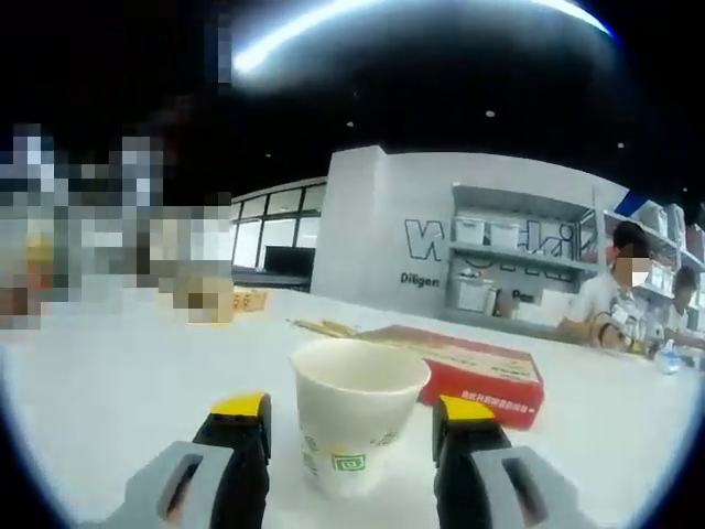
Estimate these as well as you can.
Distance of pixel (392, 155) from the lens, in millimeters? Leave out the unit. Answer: 2588
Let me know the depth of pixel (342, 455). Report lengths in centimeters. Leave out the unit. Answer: 8.2
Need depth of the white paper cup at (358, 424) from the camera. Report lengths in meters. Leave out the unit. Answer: 0.079
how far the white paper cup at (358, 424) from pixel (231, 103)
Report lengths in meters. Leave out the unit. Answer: 3.153
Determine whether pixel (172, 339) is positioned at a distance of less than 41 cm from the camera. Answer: Yes.
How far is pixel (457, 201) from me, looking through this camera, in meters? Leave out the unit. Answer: 2.218
